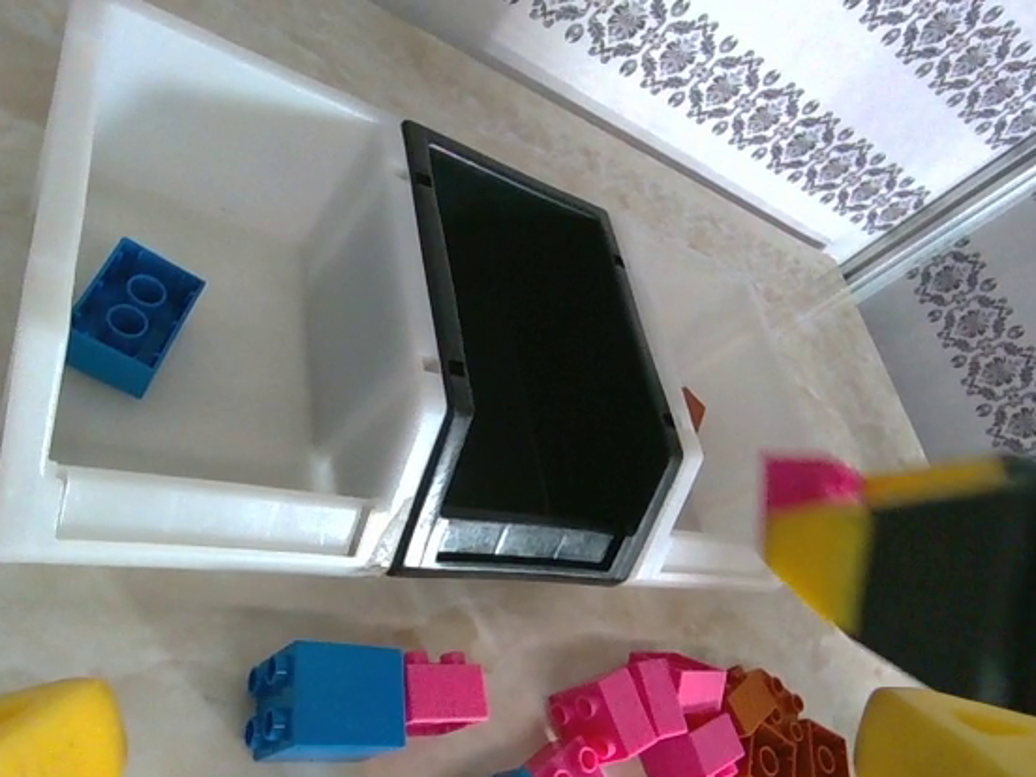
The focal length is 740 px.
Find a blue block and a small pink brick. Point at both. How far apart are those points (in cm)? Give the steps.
Blue block: pixel (130, 314), depth ≈ 25.3 cm
Small pink brick: pixel (601, 710), depth ≈ 29.2 cm
Gap across the image ≈ 22.6 cm
Depth gap = 29.2 − 25.3 = 3.9 cm
Distance = √(gap across the image² + depth gap²) = √(22.6² + 3.9²) = 22.9 cm
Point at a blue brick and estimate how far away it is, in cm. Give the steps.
Pixel: (331, 699)
Opposite edges: (256, 700), (404, 700)
Apparent size = 404 − 256 = 148 px
True size ≈ 4.7 cm
Distance from the camera = focal length × true size ÷ apparent size = 740 × 4.7 ÷ 148 = 23.5 cm
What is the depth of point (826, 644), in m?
0.459
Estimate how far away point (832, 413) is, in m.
0.622
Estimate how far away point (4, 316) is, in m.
0.252
